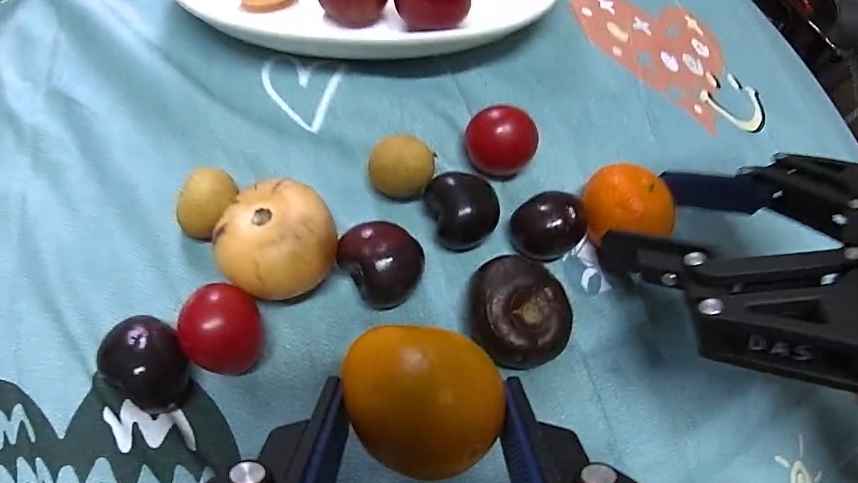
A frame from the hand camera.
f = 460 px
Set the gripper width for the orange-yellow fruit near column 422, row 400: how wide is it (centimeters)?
3.7

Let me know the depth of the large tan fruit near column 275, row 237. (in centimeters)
14.6

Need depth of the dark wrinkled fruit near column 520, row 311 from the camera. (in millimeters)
161

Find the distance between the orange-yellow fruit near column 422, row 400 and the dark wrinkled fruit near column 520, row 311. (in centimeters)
7.6

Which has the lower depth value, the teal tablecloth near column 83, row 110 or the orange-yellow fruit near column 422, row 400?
orange-yellow fruit

